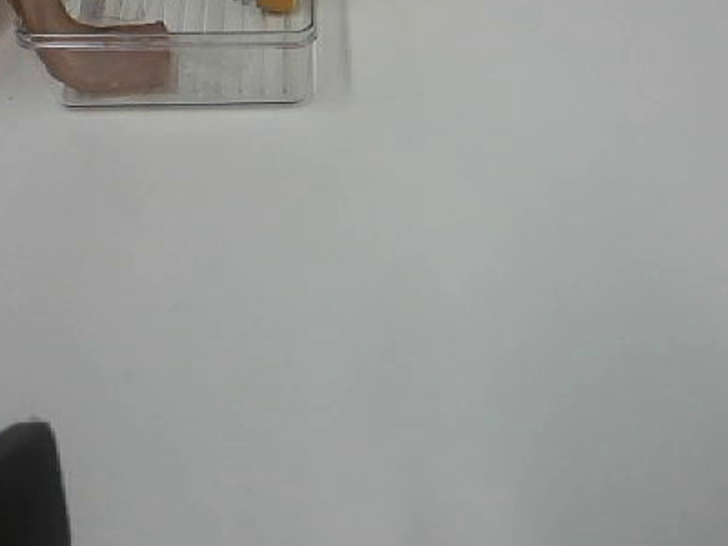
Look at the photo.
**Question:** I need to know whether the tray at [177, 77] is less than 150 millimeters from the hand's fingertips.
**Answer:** No.

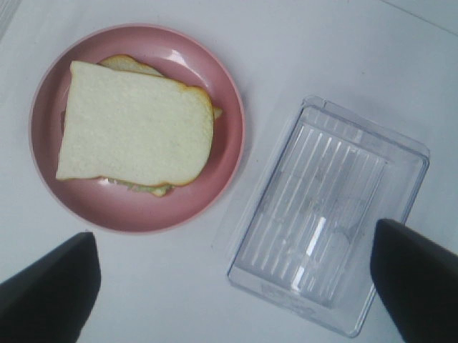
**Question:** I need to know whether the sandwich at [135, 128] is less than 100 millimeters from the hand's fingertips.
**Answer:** No.

